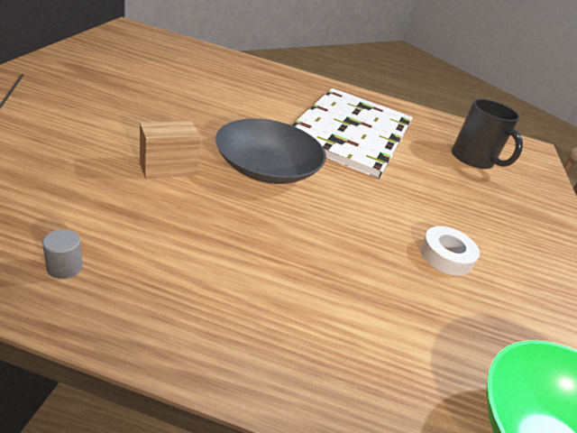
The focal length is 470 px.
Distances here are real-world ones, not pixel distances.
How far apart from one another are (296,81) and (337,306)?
0.534 m

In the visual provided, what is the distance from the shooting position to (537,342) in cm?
39.4

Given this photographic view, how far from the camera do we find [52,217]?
1.507ft

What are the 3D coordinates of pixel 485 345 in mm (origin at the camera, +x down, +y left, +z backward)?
(120, -185, -441)

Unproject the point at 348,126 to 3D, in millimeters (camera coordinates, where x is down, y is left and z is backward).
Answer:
(-138, -92, -724)

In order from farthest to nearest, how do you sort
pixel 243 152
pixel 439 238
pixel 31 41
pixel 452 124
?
1. pixel 452 124
2. pixel 31 41
3. pixel 243 152
4. pixel 439 238

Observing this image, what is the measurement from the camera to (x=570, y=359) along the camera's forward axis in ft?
1.301

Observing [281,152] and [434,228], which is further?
[281,152]

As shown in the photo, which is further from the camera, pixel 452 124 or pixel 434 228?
pixel 452 124

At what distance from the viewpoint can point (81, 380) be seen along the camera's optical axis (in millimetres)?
350

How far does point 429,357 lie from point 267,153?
1.099ft

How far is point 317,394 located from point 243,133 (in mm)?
373

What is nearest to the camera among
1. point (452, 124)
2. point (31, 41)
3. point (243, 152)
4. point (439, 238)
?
point (439, 238)

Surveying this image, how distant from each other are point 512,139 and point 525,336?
49.7 cm

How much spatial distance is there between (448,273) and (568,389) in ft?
0.508

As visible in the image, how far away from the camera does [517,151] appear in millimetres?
675

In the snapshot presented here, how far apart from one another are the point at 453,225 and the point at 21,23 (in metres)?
0.683

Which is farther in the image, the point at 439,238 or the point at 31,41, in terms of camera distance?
the point at 31,41

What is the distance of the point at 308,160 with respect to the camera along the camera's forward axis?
618 mm

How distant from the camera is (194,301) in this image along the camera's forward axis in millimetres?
412

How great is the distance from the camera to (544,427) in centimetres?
37.8

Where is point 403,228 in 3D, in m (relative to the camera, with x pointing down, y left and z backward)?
(0.015, -0.138, -0.562)

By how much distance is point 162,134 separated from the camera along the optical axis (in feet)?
1.700
